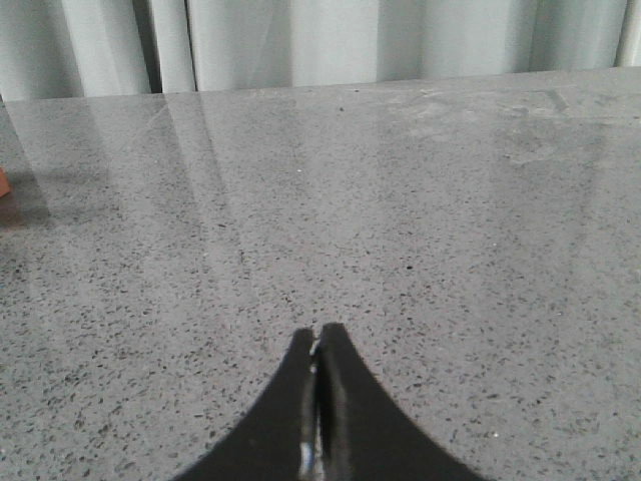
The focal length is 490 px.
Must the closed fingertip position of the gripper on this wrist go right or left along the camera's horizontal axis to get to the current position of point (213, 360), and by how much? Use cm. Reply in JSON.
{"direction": "left", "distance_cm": 4.8}

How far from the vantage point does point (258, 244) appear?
0.298 meters

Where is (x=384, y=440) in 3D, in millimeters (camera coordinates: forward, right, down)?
(69, 9, 29)

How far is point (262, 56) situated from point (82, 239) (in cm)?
38.6

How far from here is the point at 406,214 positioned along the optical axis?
0.320 meters

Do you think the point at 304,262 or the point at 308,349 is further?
the point at 304,262

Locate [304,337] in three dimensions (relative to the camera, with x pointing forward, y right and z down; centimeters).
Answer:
(10.7, -0.3, 2.3)

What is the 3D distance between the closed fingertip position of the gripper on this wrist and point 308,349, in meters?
0.019

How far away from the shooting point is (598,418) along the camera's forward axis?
0.179m

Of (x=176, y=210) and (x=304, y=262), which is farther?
(x=176, y=210)

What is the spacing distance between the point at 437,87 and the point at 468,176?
252 millimetres

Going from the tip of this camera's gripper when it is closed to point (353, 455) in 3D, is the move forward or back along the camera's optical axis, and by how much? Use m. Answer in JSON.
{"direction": "back", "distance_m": 0.051}

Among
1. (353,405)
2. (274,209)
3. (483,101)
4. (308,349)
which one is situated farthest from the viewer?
(483,101)

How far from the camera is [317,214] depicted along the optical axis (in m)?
0.327

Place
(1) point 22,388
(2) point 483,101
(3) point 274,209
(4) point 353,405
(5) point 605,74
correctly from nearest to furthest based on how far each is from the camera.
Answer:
1. (4) point 353,405
2. (1) point 22,388
3. (3) point 274,209
4. (2) point 483,101
5. (5) point 605,74

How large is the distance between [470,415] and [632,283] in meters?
0.124

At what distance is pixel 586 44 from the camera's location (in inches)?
23.60

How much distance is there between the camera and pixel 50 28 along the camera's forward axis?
63.4 cm

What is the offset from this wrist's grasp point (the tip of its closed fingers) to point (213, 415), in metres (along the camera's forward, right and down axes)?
(0.074, -0.043, 0.040)

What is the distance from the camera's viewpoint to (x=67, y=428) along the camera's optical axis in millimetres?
189

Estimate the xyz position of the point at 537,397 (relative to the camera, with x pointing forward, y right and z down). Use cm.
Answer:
(18.9, 8.4, 6.4)

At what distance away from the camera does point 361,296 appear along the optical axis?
24.9 centimetres

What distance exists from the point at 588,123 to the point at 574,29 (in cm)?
22.0

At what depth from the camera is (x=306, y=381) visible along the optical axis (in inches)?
3.43

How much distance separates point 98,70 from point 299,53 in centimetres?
25.5

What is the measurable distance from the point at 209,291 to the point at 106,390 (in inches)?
2.80

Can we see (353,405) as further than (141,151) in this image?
No
